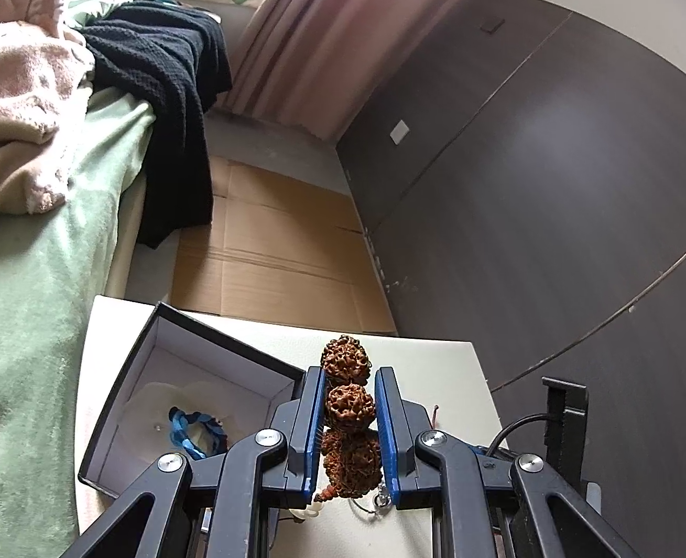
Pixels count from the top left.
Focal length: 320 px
(1) Estimate the depth separation of point (548, 232) relative to point (118, 231).
Solution: The gap is 0.231 m.
(2) Let me know the depth of point (196, 473).
Solution: The depth is 0.066 m.
(3) Estimate depth: point (496, 40).
Solution: The depth is 0.815 m.
(4) How far off is point (144, 241) from whoever took this picture?
Solution: Estimated at 0.704 m.
(5) From where this photo was taken, how far away is point (395, 136)?
Solution: Maybe 1.227 m.
(6) Camera-to-point (524, 137) range?
Solution: It's about 0.730 m away.
(7) From point (524, 137), how far is point (196, 473)?
Solution: Just about 0.966 m.
